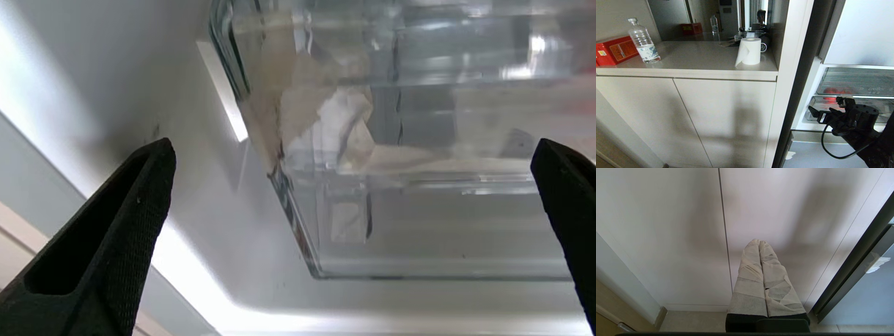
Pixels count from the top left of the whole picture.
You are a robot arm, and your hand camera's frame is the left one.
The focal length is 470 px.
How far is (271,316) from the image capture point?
0.222 meters

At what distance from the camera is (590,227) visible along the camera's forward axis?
0.092 metres

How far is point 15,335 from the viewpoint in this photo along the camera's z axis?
67 mm

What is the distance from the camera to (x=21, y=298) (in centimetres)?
7.3

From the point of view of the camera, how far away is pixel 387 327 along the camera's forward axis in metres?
0.217
